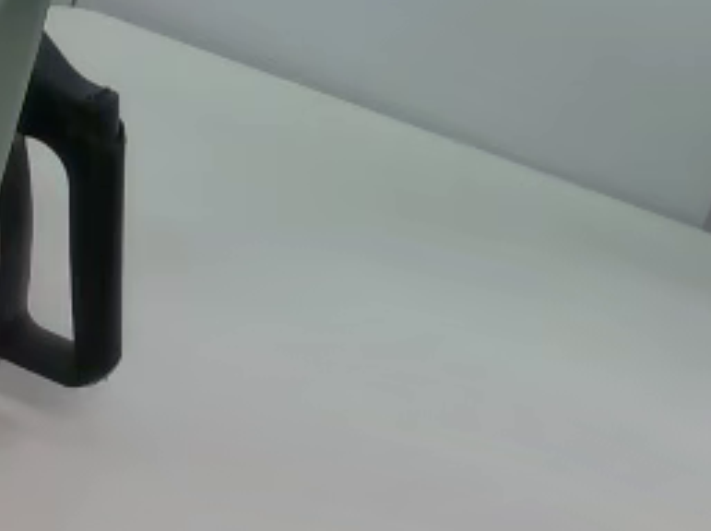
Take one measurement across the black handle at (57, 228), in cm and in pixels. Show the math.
True size ~ 10.1 cm
Opposite edges: (54, 382), (62, 56)
Size in pixels = sqrt((62 - 54)**2 + (382 - 56)**2) = 326 px
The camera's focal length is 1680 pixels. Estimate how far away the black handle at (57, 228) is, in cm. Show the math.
Depth = focal length * true size / size in pixels = 1680 * 10.1 / 326 = 52.0 cm
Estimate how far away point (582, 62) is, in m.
0.927
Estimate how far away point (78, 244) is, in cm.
50.5
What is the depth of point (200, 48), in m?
0.990
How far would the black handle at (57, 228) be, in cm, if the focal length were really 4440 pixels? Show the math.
Depth = focal length * true size / size in pixels = 4440 * 10.1 / 326 = 137.6 cm
